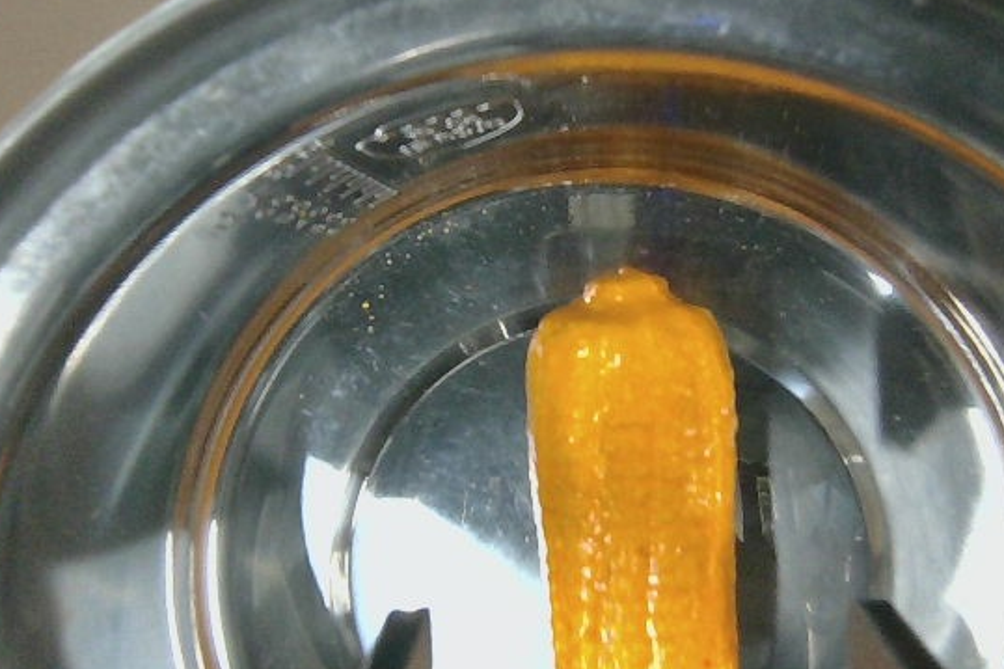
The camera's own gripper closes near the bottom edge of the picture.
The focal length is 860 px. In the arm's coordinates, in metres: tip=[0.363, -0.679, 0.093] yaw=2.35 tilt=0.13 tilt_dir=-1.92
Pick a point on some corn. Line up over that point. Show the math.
Corn: pixel (634, 517)
Going straight down, the gripper lands at: (636, 605)
Gap right in the image ≈ 0.000 m
Gap up in the image ≈ 0.020 m
Image right, in the arm's axes = (cos(yaw), sin(yaw)) = (cos(2.35), sin(2.35)) = (-0.703, 0.711)
Image up, in the arm's axes = (-sin(yaw), cos(yaw)) = (-0.711, -0.703)
Move = gap right * image right + gap up * image up = 0.000 * (-0.703, 0.711) + 0.020 * (-0.711, -0.703) = (-0.014, -0.014) m
Target = tip + move = (0.363, -0.679) + (-0.014, -0.014) = (0.349, -0.693) m
Length of the move = sqrt((-0.014)^2 + (-0.014)^2) = 0.01980 m
Lined up to begin with (within 0.02 m)? 0.01980 < 0.02, so yes
